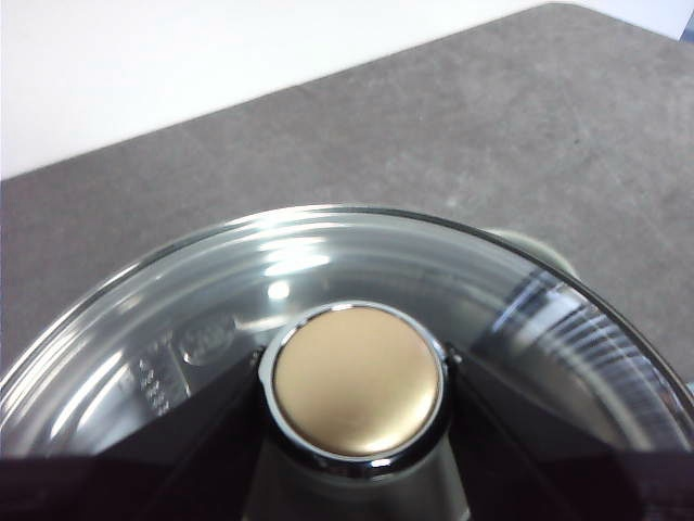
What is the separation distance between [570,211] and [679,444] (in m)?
0.344

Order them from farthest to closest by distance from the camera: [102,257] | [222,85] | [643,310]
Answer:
[222,85] → [102,257] → [643,310]

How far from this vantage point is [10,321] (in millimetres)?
367

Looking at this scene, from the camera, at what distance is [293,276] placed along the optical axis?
190 mm

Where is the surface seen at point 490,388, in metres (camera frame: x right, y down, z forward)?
(0.028, 0.026, 0.103)

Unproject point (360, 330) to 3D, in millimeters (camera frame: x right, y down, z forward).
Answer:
(1, 16, 110)

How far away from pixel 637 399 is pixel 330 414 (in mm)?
112

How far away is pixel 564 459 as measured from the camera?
7.3 centimetres

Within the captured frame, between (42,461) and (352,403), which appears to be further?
(352,403)

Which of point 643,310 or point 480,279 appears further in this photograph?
point 643,310

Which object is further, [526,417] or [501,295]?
[501,295]

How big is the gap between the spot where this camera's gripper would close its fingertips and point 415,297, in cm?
6.1

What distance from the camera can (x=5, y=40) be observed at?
42.2cm

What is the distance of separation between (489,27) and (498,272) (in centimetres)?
69.3

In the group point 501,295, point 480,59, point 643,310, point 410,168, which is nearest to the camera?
point 501,295

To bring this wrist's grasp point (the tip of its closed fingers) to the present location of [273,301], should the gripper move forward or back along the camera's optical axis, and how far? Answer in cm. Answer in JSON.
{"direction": "forward", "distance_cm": 5.3}

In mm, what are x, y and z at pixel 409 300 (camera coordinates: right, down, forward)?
(21, 15, 188)

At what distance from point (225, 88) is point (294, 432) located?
1.808 ft

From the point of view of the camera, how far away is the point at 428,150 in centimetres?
52.5

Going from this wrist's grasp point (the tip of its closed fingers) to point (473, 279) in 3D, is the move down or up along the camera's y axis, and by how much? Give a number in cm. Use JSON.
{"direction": "up", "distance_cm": 2.0}

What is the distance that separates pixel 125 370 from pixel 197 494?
9.8cm

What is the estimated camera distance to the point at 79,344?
6.42 inches

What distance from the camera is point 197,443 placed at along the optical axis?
8.3 cm

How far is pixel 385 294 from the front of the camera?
0.619 ft

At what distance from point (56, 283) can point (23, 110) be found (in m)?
0.190

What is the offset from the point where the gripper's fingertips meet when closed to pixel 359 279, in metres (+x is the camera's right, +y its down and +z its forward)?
(0.002, -0.020, 0.058)

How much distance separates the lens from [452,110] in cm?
58.3
